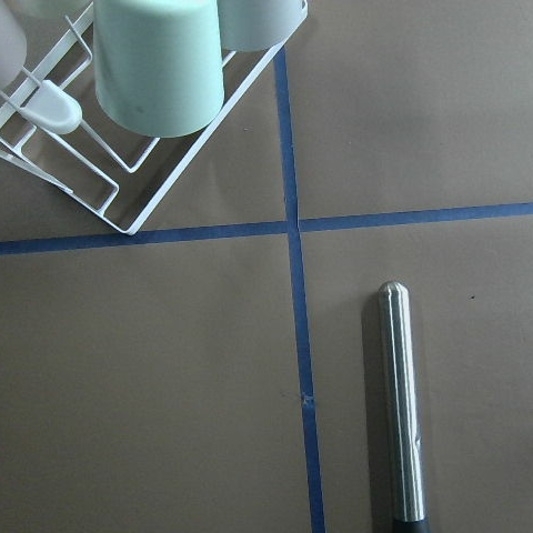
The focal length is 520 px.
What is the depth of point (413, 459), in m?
0.376
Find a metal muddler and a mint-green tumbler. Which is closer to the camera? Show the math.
Metal muddler: pixel (404, 428), depth ≈ 37.8 cm
Mint-green tumbler: pixel (158, 47), depth ≈ 26.1 cm
Depths: 26.1 < 37.8
Closer: mint-green tumbler
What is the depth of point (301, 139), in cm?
40.4
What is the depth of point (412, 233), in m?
0.405
